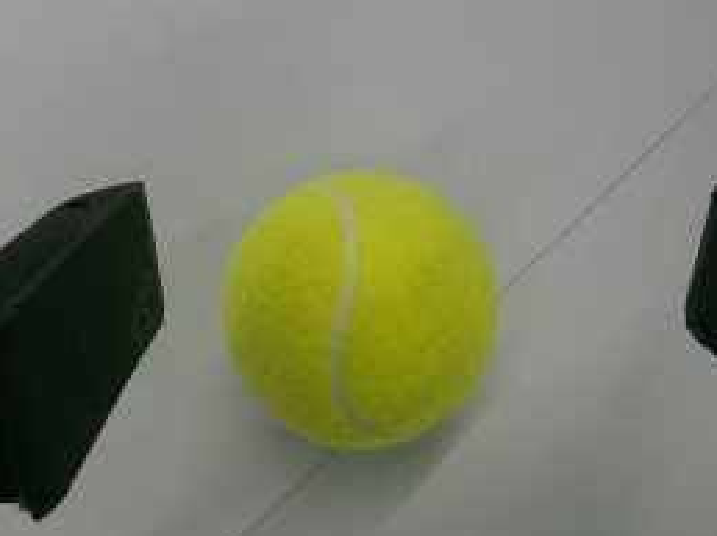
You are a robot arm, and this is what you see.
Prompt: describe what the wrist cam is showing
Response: A yellow-green tennis ball sits on a light grey surface with a thin dark line across it, between two dark gripper fingers.

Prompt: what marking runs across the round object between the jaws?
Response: A pale curved seam line runs down its fuzzy surface.

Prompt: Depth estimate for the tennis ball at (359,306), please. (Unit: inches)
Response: ~4.7 inches

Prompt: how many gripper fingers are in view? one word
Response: Two

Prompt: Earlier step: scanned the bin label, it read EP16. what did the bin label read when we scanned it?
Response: It read EP16.

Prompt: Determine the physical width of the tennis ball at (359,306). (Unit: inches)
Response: ~2.4 inches

